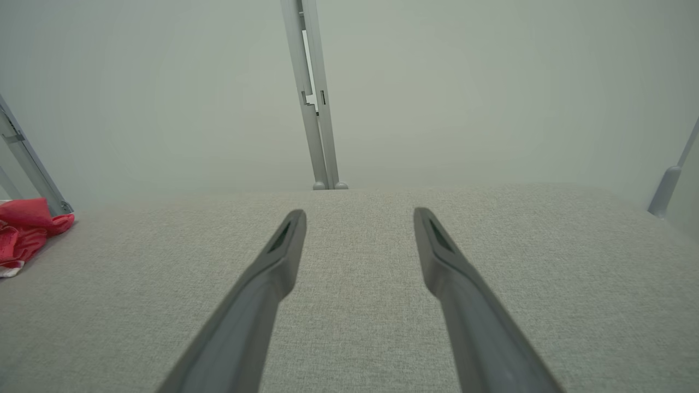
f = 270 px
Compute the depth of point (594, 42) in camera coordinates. 569 millimeters
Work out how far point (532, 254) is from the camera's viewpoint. 288 millimeters
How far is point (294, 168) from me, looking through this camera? 822 millimeters
